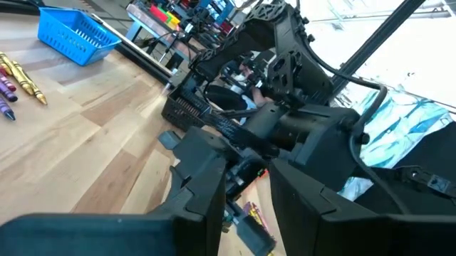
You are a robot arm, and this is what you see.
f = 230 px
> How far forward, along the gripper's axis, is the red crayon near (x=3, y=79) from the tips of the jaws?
21 cm
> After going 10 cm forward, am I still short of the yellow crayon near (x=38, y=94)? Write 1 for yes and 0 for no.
1
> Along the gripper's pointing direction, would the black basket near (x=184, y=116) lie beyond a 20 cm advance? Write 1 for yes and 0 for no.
1
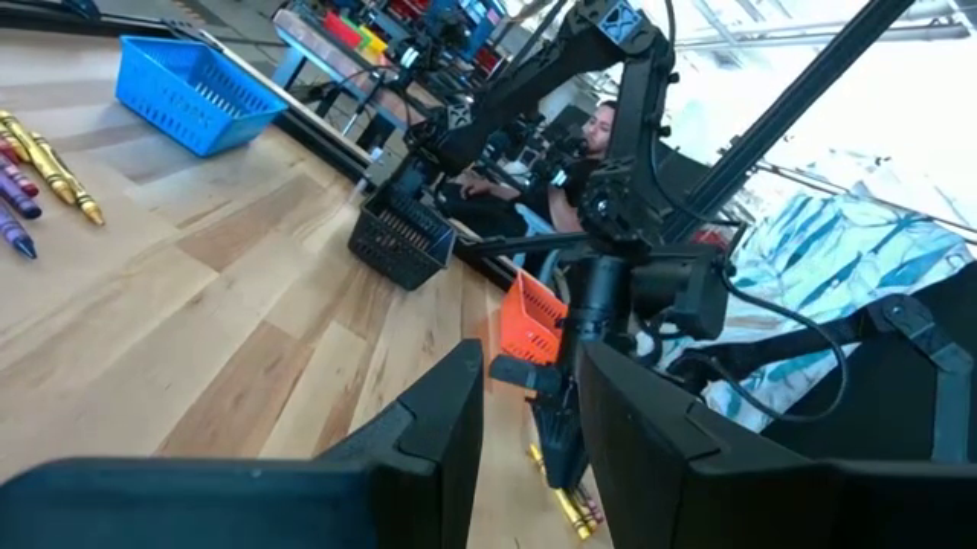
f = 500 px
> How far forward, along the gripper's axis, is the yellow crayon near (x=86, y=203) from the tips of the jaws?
22 cm
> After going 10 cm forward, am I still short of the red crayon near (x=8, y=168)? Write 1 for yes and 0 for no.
1
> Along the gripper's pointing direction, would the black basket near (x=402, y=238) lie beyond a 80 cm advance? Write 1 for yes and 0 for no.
0
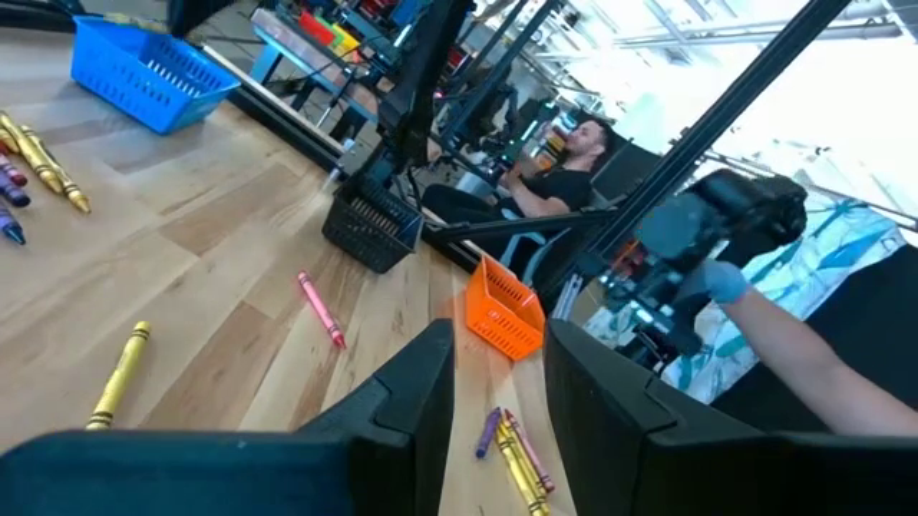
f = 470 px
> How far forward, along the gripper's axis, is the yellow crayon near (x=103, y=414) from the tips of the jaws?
9 cm
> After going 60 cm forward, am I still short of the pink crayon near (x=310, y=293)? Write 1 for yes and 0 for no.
0
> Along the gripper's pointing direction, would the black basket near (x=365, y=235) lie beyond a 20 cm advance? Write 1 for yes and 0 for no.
1
